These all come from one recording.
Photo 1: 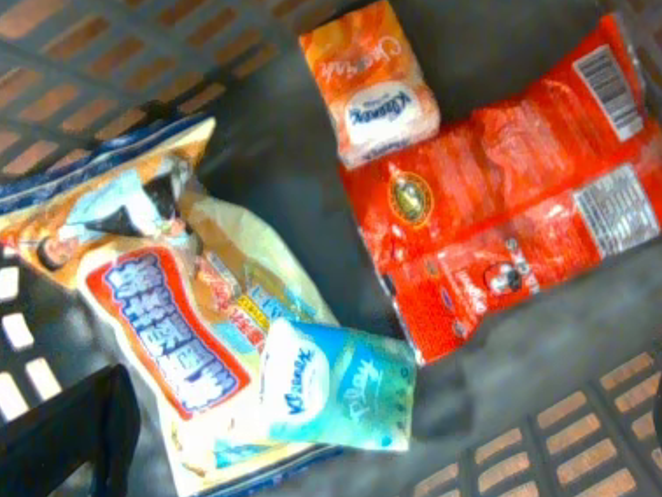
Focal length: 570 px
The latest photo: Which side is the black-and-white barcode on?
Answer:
right
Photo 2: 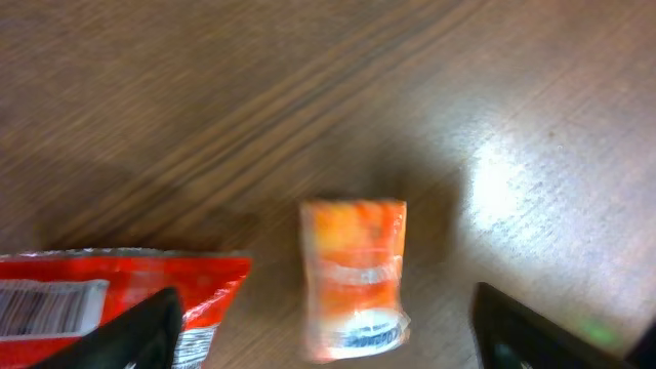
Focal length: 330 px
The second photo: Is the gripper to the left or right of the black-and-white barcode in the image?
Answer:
right
